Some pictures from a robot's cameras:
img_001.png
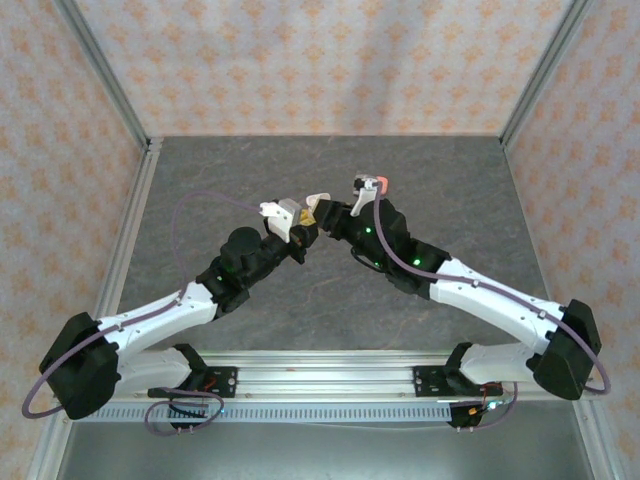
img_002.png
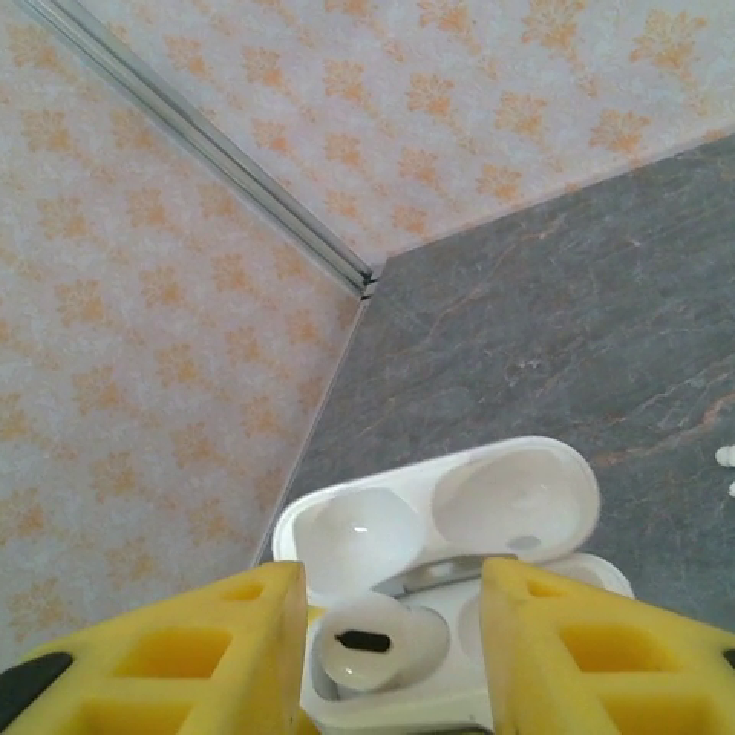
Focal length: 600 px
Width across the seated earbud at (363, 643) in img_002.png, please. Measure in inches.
0.6 inches.
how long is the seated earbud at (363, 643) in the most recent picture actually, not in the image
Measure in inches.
0.9 inches.
